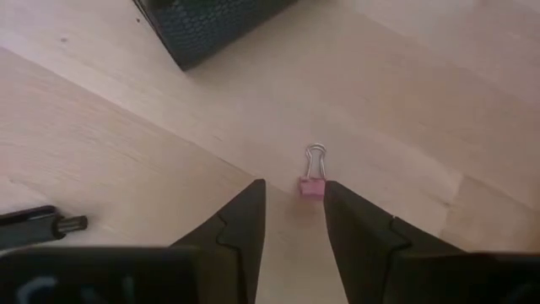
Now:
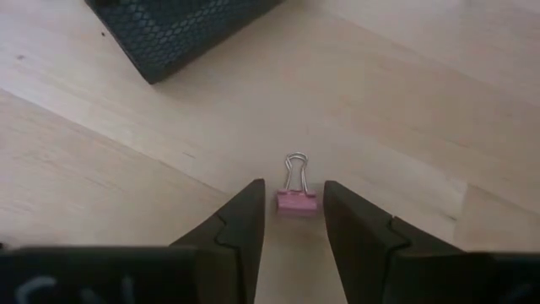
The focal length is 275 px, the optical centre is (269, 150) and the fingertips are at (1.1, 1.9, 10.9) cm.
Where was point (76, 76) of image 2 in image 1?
[113, 60]
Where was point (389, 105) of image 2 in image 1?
[399, 102]
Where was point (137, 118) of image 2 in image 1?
[171, 102]
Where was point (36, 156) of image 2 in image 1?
[81, 133]
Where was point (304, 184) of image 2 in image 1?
[323, 172]
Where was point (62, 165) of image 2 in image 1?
[103, 142]
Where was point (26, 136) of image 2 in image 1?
[71, 114]
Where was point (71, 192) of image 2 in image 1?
[112, 166]
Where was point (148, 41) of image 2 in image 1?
[178, 32]
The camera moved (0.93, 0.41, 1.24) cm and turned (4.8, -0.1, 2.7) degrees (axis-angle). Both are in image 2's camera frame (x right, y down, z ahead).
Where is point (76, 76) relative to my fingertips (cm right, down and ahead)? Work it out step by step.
In image 1: (113, 60)
Lens distortion: small
With the camera's turn undone = (113, 60) rotated by (-4.8, 0.1, -2.7) degrees = (114, 92)
Disparity in x = 114 - 76 = 38 px
Pixels from centre = 114 - 269 = -155 px
Depth = (focal length · move right - pixels from centre · move ahead) / disparity = (275 · 0.93 - (-155) · 1.24) / 38 = (255.75 - (-192.2)) / 38 = 447.95 / 38 = 11.8 cm
Right of the camera = (x - centre x) · depth / focal length = (76 - 269) · 11.8 / 275 = -8.3 cm
Down from the camera = (y - centre y) · depth / focal length = (76 - 150) · 11.8 / 275 = -3.2 cm
From the fingertips = (right, down, depth) - fingertips = (-8.3, -3.2, 11.8) - (1.1, 1.9, 10.9) = (-9.4, -5.1, 0.9) cm
Between the fingers? no
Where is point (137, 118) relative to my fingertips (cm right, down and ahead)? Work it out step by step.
In image 1: (171, 102)
Lens distortion: small
With the camera's turn undone = (171, 102) rotated by (-4.8, 0.1, -2.7) degrees = (171, 130)
Disparity in x = 171 - 137 = 34 px
Pixels from centre = 171 - 269 = -98 px
Depth = (focal length · move right - pixels from centre · move ahead) / disparity = (275 · 0.93 - (-98) · 1.24) / 34 = (255.75 - (-121.52)) / 34 = 377.27 / 34 = 11.1 cm
Right of the camera = (x - centre x) · depth / focal length = (137 - 269) · 11.1 / 275 = -5.3 cm
Down from the camera = (y - centre y) · depth / focal length = (118 - 150) · 11.1 / 275 = -1.3 cm
From the fingertips = (right, down, depth) - fingertips = (-5.3, -1.3, 11.1) - (1.1, 1.9, 10.9) = (-6.4, -3.2, 0.2) cm
Between the fingers? no
